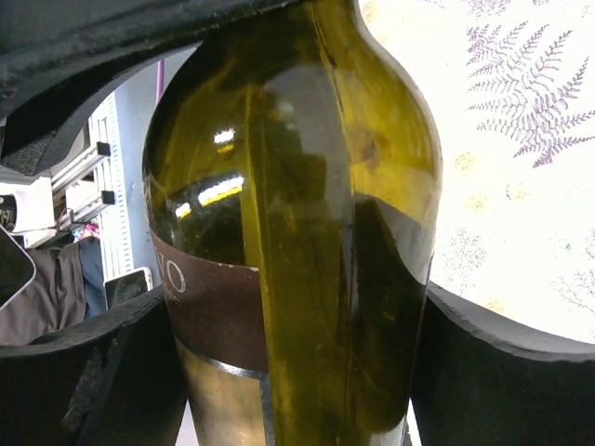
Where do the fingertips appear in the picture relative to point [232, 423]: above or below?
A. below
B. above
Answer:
B
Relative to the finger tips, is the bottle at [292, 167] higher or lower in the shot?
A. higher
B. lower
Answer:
A
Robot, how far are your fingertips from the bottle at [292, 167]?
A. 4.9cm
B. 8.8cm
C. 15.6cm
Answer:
B
